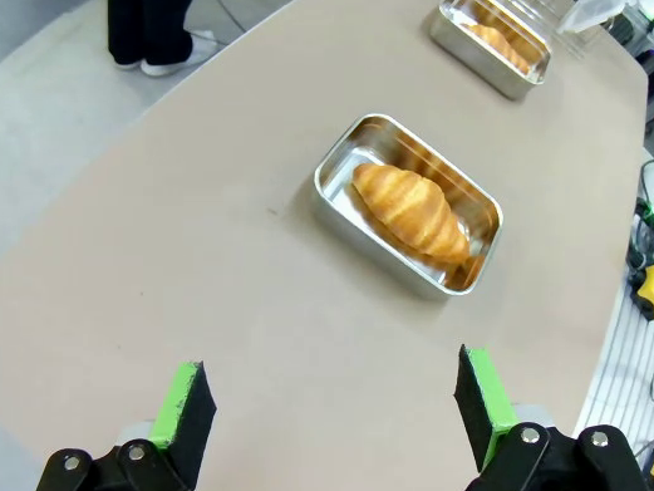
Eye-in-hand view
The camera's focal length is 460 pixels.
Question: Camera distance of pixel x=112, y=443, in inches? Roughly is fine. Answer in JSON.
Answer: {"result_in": 13}

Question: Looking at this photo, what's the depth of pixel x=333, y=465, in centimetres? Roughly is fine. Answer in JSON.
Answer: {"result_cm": 37}

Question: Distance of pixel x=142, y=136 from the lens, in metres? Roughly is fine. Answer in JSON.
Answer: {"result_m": 0.42}

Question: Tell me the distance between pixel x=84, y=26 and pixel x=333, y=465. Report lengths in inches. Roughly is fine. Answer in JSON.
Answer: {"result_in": 70}

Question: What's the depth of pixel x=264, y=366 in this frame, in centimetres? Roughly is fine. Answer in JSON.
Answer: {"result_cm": 39}

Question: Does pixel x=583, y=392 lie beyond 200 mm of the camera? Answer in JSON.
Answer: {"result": true}

